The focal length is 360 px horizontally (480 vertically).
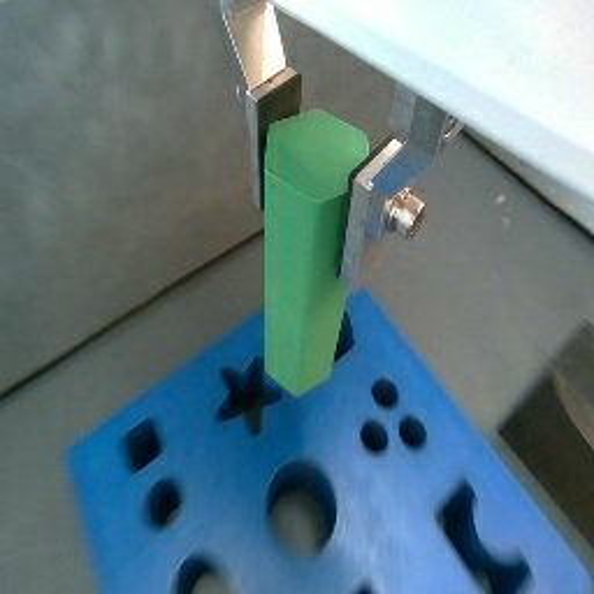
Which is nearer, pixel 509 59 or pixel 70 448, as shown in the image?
pixel 509 59

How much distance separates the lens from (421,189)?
1.426ft

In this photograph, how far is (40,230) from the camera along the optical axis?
0.962 ft

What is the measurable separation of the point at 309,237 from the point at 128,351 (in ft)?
0.815

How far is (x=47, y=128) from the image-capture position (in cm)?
29.0

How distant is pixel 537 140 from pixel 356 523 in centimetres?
19.3

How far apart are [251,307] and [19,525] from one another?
0.212 m

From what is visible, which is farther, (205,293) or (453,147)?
(453,147)

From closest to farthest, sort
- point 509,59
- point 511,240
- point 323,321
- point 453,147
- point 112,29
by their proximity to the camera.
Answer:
point 509,59 → point 323,321 → point 112,29 → point 511,240 → point 453,147

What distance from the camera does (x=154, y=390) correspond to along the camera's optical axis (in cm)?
24.9

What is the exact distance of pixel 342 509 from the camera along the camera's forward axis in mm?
217

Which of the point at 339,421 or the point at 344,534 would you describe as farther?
the point at 339,421

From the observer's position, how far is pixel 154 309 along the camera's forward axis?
34.1cm

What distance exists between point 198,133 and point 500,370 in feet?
1.057

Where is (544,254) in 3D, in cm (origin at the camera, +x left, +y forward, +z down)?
(-27.6, 39.1, -3.7)

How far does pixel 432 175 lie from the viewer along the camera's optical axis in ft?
1.467

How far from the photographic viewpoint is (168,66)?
0.327 m

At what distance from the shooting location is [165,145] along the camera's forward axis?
13.09 inches

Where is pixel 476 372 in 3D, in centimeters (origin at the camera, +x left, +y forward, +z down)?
(-16.6, 32.0, 4.8)

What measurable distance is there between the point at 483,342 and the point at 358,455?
17.7 cm

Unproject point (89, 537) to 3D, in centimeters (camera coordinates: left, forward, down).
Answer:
(11.5, 20.5, 10.2)

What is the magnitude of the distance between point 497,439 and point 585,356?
0.312ft

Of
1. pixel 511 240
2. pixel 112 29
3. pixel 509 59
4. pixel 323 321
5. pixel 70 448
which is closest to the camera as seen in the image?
pixel 509 59
